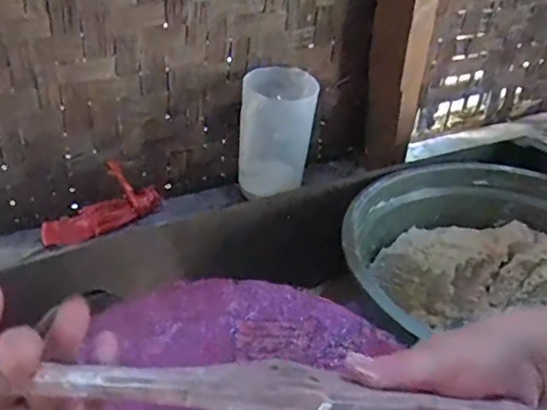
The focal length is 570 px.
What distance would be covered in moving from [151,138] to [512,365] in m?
0.632

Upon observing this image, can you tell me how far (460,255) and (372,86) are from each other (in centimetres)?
30.8

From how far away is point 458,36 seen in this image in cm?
101.8

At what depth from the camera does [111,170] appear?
81.0 centimetres

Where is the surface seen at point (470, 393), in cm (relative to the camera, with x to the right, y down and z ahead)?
(10.3, 9.9, 30.3)

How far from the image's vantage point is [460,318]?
2.676 ft

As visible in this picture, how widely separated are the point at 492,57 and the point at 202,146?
0.586 m

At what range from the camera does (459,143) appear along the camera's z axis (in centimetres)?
112.3

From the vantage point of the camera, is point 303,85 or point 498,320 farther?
point 303,85

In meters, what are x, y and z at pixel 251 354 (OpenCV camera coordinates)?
(-0.019, 0.129, 0.492)

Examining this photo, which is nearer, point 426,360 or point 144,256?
point 426,360

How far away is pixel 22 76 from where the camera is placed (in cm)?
69.3

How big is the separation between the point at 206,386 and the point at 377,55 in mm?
746

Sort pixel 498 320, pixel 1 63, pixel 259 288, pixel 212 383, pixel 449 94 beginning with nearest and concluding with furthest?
pixel 212 383 < pixel 498 320 < pixel 259 288 < pixel 1 63 < pixel 449 94

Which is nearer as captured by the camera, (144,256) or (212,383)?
(212,383)

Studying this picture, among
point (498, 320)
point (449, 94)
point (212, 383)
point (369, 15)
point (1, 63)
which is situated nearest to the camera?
point (212, 383)

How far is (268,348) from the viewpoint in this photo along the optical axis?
49.7 centimetres

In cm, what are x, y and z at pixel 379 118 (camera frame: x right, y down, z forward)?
(17.6, -14.5, 95.4)

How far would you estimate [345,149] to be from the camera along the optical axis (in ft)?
3.220

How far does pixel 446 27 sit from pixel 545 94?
0.325m

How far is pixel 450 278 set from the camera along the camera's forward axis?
2.615 ft

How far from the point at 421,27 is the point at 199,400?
732mm

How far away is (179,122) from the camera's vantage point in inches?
33.13
